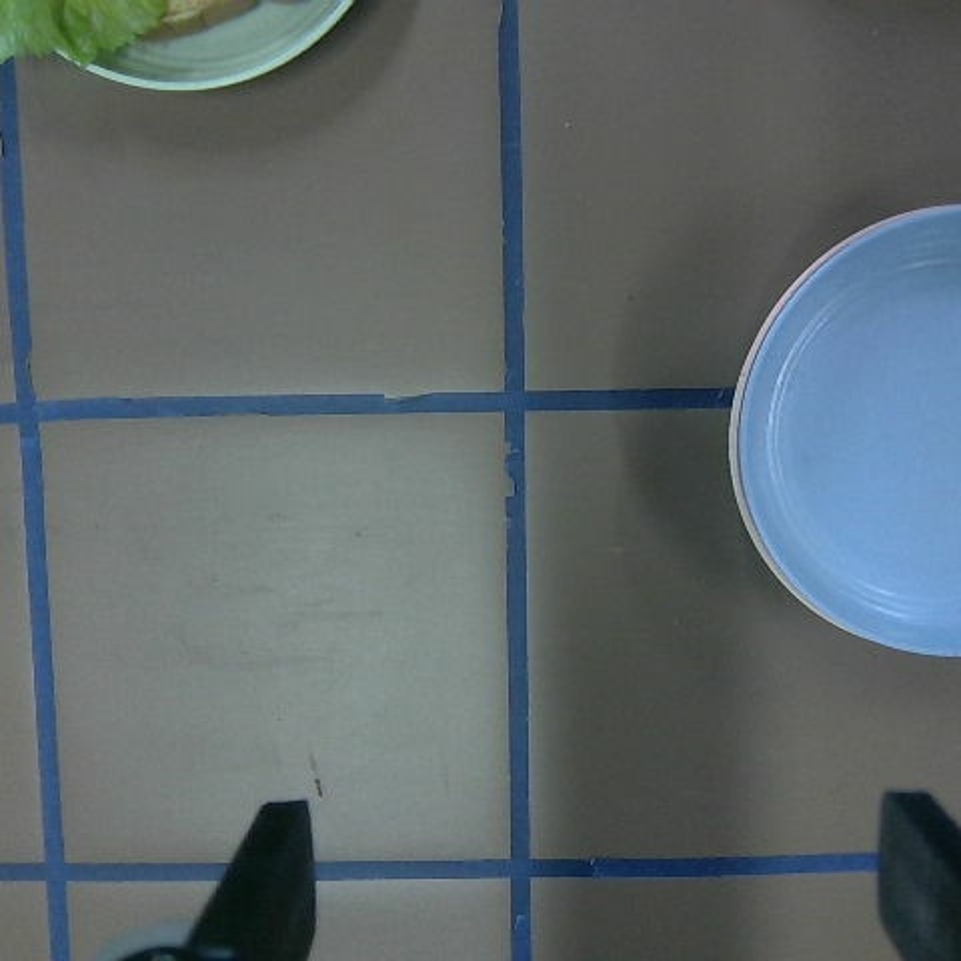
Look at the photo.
The light blue plate seen at 941,419 is located 36 cm from the end effector's fingertips.
